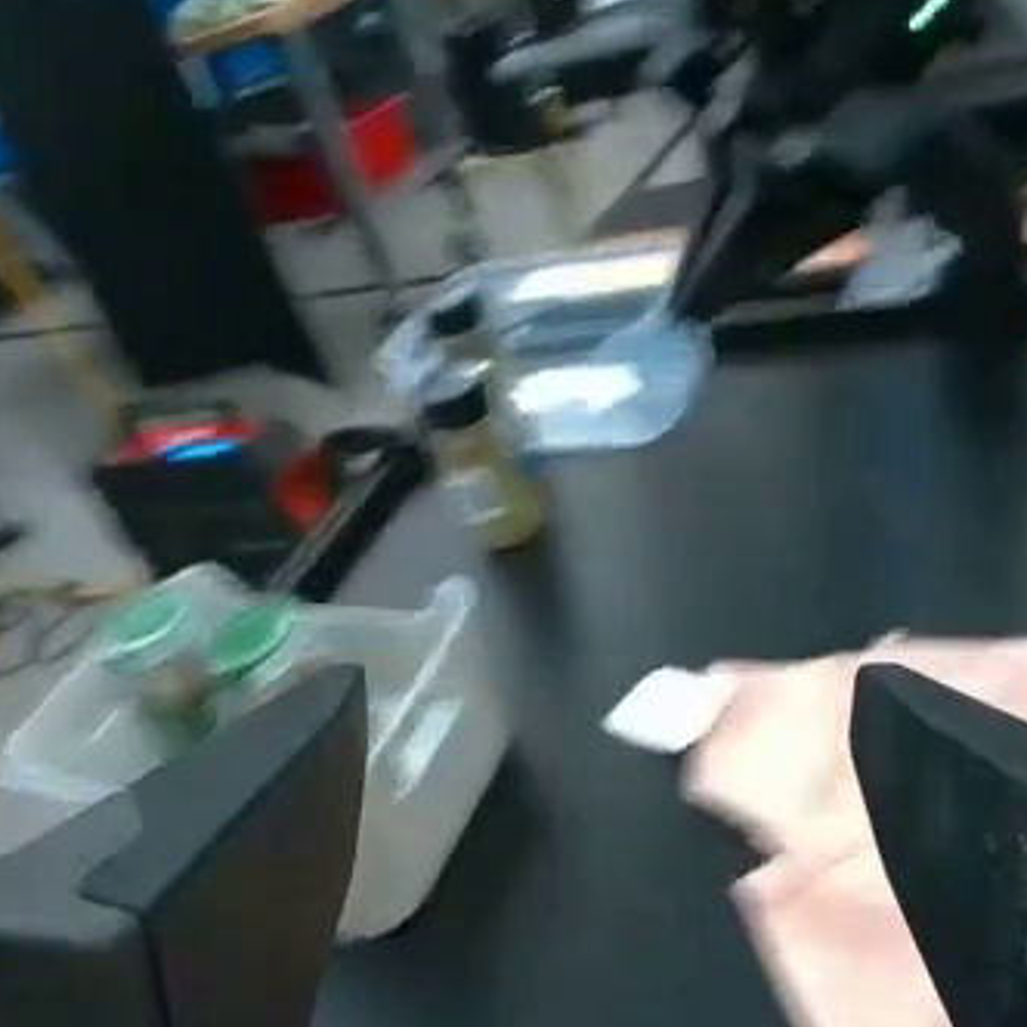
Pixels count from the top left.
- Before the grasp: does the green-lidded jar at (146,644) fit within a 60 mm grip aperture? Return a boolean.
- True
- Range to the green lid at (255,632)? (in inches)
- 16.0 in.
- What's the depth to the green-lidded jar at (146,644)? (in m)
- 0.431 m.
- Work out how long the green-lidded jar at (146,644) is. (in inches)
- 2.3 in.
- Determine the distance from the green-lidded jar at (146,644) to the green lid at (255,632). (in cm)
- 6.0 cm.
